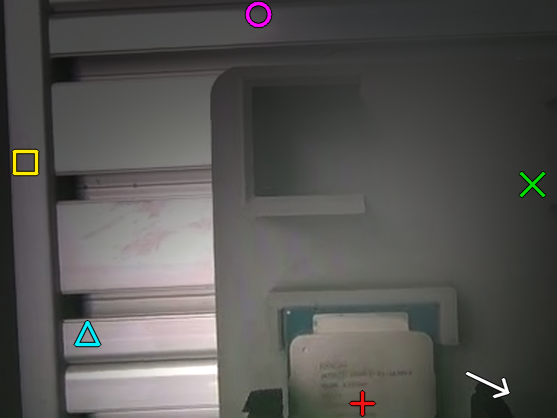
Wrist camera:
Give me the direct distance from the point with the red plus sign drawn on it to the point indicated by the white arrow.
50 millimetres
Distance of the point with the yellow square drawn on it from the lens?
195 millimetres
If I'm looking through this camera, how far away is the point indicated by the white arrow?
173 millimetres
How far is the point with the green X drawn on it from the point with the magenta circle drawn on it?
107 millimetres
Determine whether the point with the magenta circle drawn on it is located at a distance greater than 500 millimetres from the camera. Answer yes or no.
No
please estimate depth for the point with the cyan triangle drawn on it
195 millimetres
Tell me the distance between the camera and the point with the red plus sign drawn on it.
163 millimetres
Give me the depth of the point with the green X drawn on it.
170 millimetres
